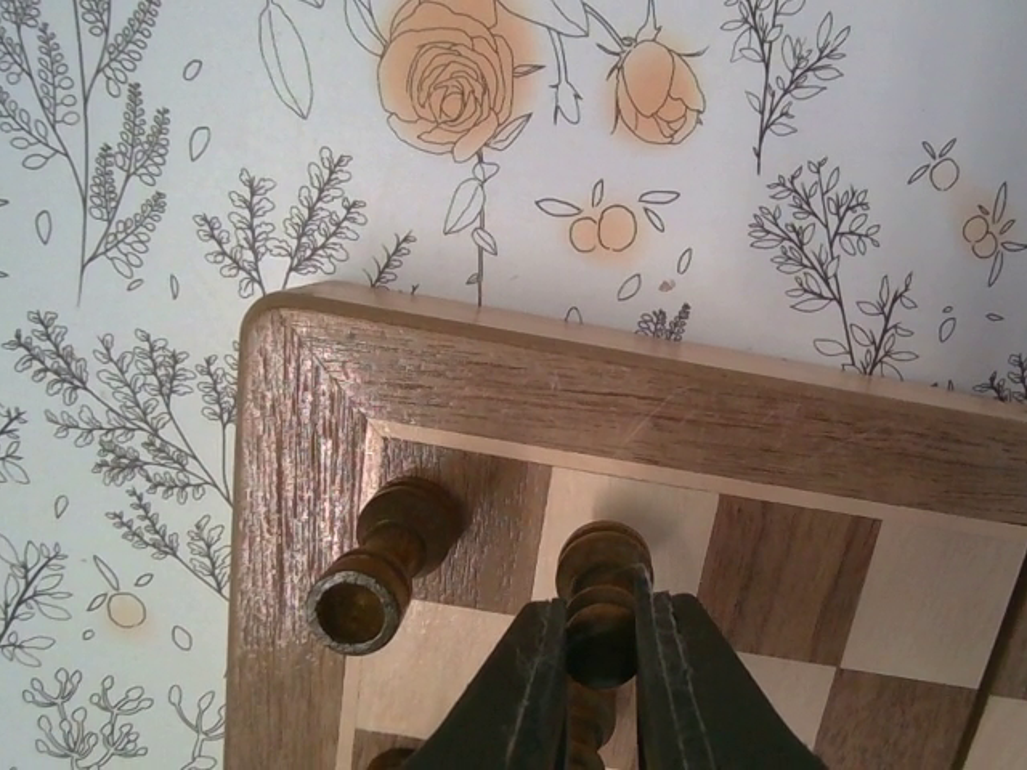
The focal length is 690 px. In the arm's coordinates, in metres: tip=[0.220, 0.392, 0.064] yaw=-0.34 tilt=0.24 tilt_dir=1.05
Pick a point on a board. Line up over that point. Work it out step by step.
Board: at (830, 496)
Where the gripper would land: (613, 635)
Offset right in the image: about 0.039 m
Offset up in the image: about 0.009 m
Image right, in the arm's axes = (cos(yaw), sin(yaw)) = (cos(-0.34), sin(-0.34)) = (0.943, -0.333)
Image up, in the arm's axes = (-sin(yaw), cos(yaw)) = (0.333, 0.943)
Move = offset right * image right + offset up * image up = 0.039 * (0.943, -0.333) + 0.009 * (0.333, 0.943) = (0.040, -0.005) m
New position = tip + move = (0.220, 0.392) + (0.040, -0.005) = (0.260, 0.387) m
Length of the move = sqrt(0.040^2 + (-0.005)^2) = 0.040 m
Lined up before moving (within 0.02 m)? 0.040 >= 0.02, so no
